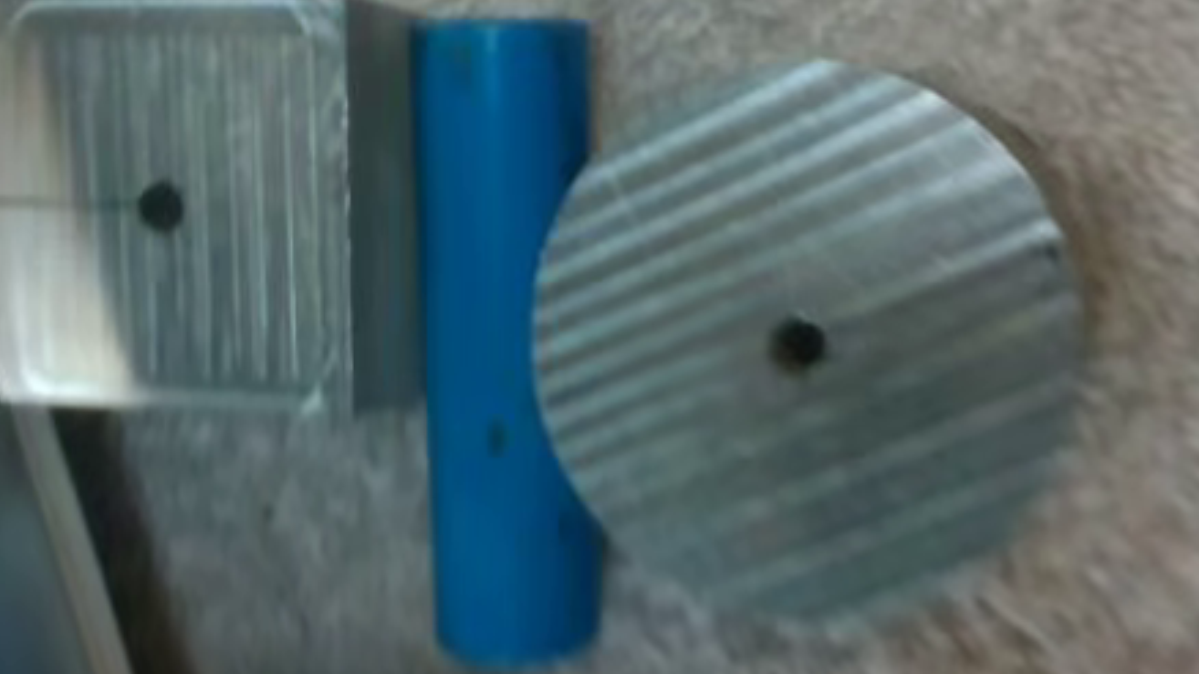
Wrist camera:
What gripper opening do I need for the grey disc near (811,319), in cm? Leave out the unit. 4.8
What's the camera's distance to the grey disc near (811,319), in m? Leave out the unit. 0.145
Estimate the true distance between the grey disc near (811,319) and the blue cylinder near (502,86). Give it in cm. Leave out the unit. 3.9
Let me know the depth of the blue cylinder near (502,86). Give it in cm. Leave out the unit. 16.0
